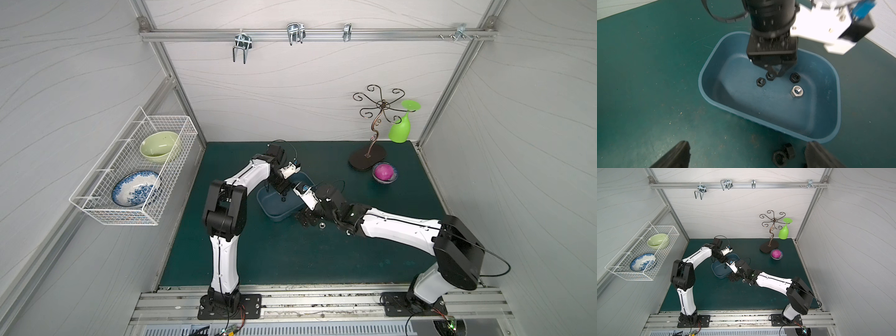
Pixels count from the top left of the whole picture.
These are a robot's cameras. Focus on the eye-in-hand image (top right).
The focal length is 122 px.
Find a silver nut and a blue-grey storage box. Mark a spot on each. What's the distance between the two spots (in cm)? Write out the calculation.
Silver nut: at (797, 92), depth ≈ 28.1 cm
Blue-grey storage box: at (704, 86), depth ≈ 22.3 cm
Difference across the image ≈ 19.6 cm
Depth difference = 28.1 - 22.3 = 5.8 cm
Distance = √(difference across the image² + depth difference²) = √(19.6² + 5.8²) = 20.4 cm
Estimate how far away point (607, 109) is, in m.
0.242
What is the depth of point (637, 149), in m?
0.214
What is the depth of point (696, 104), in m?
0.260
